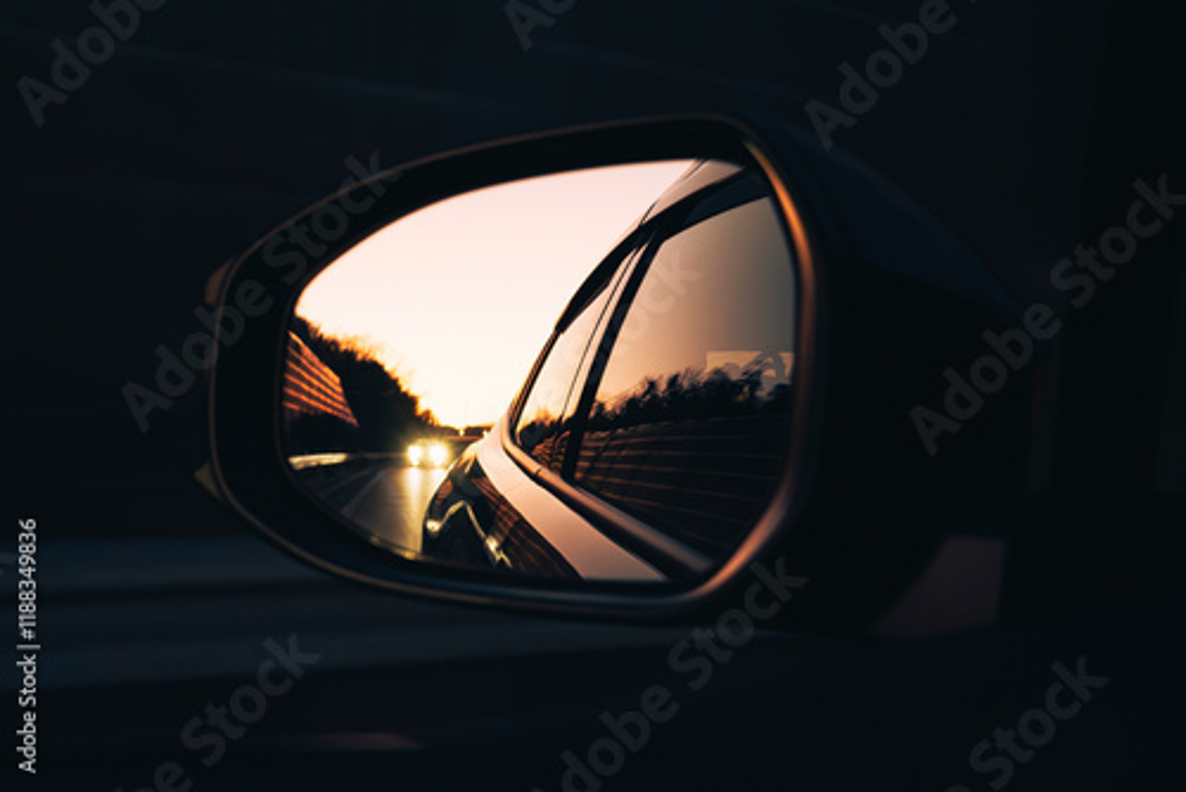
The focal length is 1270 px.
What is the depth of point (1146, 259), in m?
0.478
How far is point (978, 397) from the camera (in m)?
0.373
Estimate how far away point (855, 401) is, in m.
0.367
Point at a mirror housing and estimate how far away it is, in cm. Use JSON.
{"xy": [836, 416], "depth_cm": 36.6}
